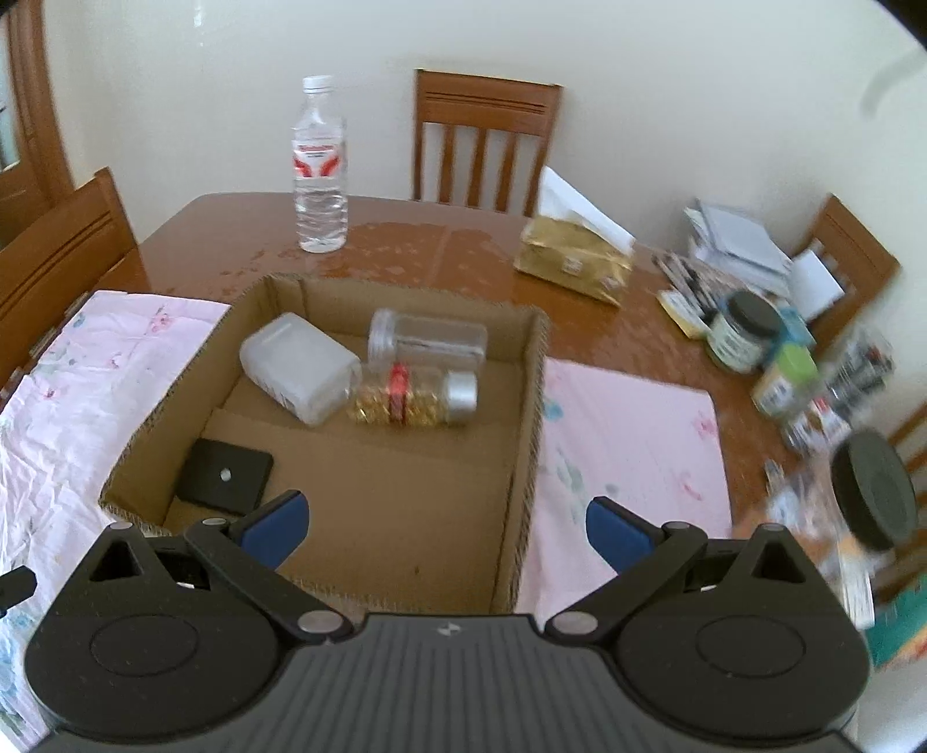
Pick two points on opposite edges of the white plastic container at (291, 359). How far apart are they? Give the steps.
Real span ~ 6.4 cm
Opposite edges: (274, 399), (324, 333)
Span in pixels = sqrt((324 - 274)**2 + (399 - 333)**2) = 83 px
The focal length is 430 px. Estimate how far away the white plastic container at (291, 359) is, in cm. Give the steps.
Distance = focal length * real span / span in pixels = 430 * 6.4 / 83 = 33.2 cm
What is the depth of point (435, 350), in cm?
32.5
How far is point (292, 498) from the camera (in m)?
0.12
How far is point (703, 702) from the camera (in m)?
0.04
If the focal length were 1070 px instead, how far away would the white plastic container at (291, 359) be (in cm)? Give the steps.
Distance = focal length * real span / span in pixels = 1070 * 6.4 / 83 = 82.5 cm
